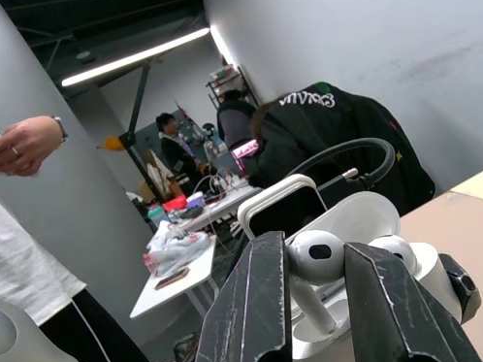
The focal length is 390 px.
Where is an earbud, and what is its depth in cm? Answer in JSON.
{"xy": [316, 250], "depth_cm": 10.0}
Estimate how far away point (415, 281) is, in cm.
7.3
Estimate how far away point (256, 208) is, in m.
0.200
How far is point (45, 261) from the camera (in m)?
0.850
